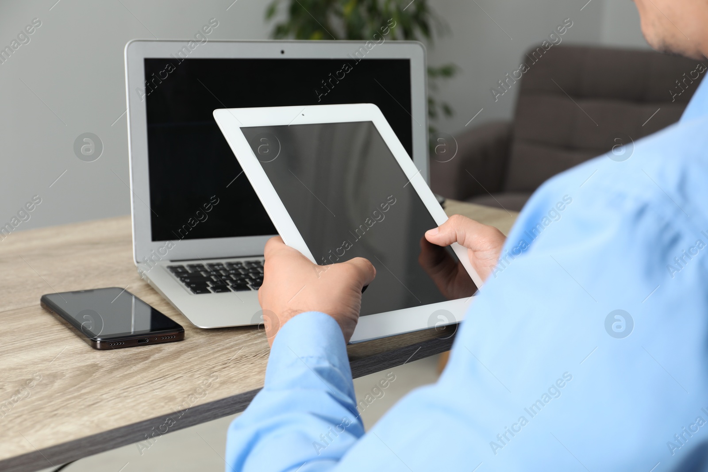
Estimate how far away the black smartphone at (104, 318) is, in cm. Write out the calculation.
Edges: (40, 298), (183, 338)
Actual size parallel to the image plane ≈ 13.1 cm
Size in the image = √((183 - 40)² + (338 - 298)²) = 148 px
Focal length ≈ 1680 px
Distance from the camera = focal length × actual size / size in the image = 1680 × 13.1 / 148 = 148.7 cm
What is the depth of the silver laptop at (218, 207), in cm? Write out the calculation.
Edges: (130, 175), (429, 175)
Actual size parallel to the image plane ≈ 29.5 cm
Size in the image = 429 - 130 = 299 px
Distance from the camera = focal length × actual size / size in the image = 1680 × 29.5 / 299 = 165.8 cm
